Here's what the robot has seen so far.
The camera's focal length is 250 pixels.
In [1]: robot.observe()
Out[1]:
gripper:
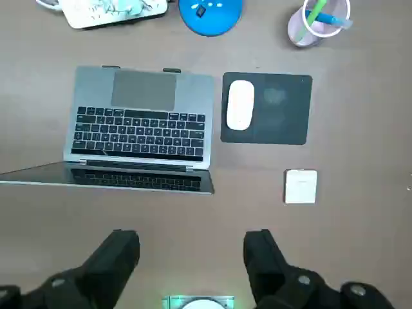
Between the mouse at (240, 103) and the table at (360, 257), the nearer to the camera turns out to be the mouse.
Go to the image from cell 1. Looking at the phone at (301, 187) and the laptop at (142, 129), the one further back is the phone.
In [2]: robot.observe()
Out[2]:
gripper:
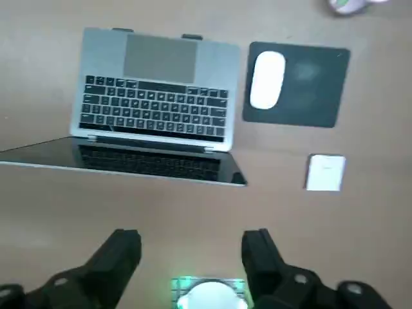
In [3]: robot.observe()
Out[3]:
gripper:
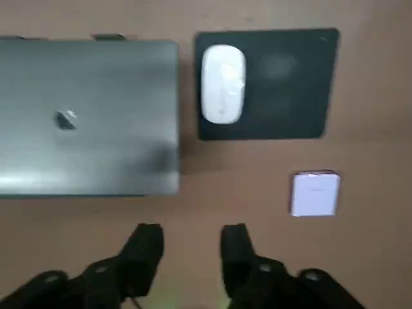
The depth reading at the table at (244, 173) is 438mm.
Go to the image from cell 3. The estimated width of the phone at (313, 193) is 82mm.
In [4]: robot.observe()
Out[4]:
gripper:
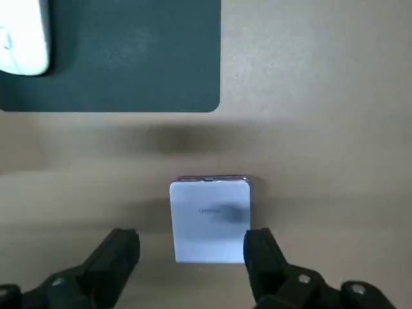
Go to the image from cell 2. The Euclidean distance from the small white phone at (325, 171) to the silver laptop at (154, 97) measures 408mm.
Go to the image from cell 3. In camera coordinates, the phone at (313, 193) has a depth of 434mm.
